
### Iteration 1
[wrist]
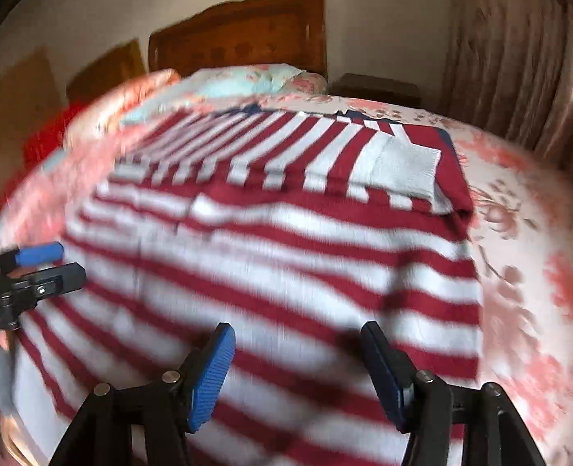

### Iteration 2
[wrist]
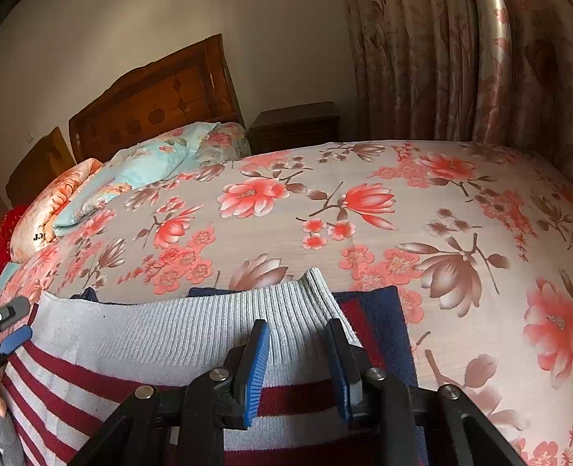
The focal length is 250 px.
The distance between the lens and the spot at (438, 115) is 0.458 meters.
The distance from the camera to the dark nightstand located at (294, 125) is 1.269 meters.
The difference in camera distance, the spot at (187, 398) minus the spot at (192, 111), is -1.349 meters.
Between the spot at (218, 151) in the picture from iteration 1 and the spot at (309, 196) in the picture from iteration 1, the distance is 0.112 meters.
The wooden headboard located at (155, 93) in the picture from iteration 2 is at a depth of 1.306 meters.
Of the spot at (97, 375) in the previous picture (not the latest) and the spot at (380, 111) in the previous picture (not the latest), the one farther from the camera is the spot at (380, 111) in the previous picture (not the latest).
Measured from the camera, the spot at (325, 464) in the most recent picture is 0.071 meters away.
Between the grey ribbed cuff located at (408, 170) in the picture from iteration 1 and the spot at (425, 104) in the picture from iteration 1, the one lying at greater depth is the spot at (425, 104) in the picture from iteration 1.
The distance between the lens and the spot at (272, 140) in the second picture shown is 1.337 meters.
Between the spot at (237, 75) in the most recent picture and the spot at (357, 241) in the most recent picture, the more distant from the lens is the spot at (237, 75) in the most recent picture.
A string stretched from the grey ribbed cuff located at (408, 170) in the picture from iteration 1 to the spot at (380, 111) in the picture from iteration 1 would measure 0.191 meters.
